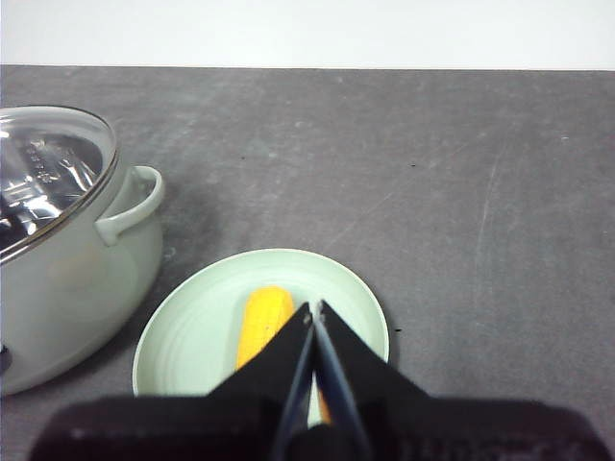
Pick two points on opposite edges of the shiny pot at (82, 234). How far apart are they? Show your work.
Actual span ≈ 21.9 cm
Edges: (82, 111), (82, 358)
Span in the image = 358 − 111 = 247 px
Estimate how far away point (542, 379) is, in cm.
33.2
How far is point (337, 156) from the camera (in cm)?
57.4
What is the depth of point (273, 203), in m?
0.512
